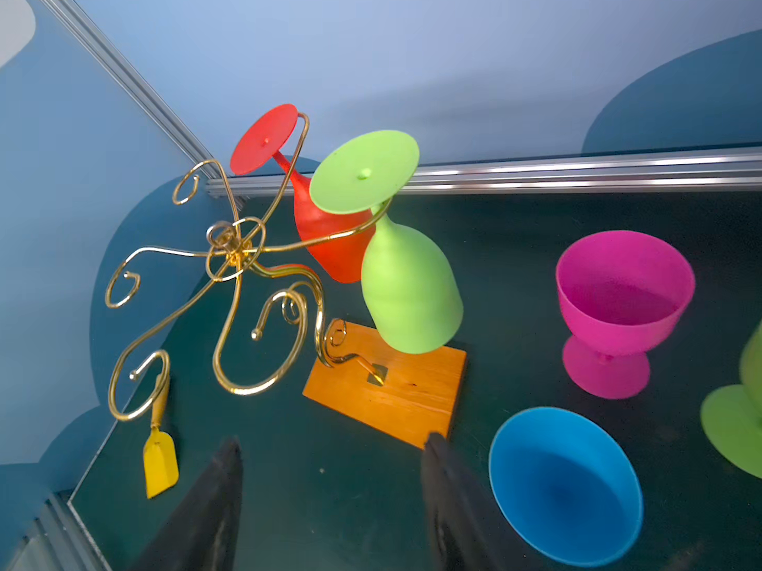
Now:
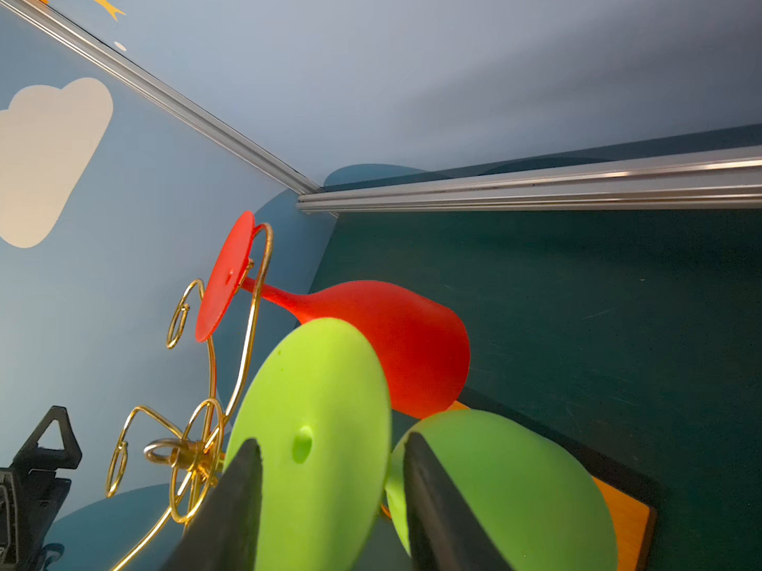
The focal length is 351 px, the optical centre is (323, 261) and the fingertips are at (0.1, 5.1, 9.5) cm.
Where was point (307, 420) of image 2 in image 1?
[369, 166]
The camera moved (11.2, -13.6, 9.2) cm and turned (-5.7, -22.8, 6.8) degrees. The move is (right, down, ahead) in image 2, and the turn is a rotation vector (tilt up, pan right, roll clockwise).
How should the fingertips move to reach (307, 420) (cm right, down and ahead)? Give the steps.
In image 1: (369, 166)
Lens distortion: small, but non-square pixels can throw off triangulation
Depth: about 11.1 cm
Right of the camera: about -0.5 cm
Down from the camera: about 4.7 cm
Offset = (right, down, depth) - fingertips = (-0.5, 4.7, 11.1) - (0.1, 5.1, 9.5) = (-0.6, -0.4, 1.6) cm
Would the fingertips close on that exact spot? no
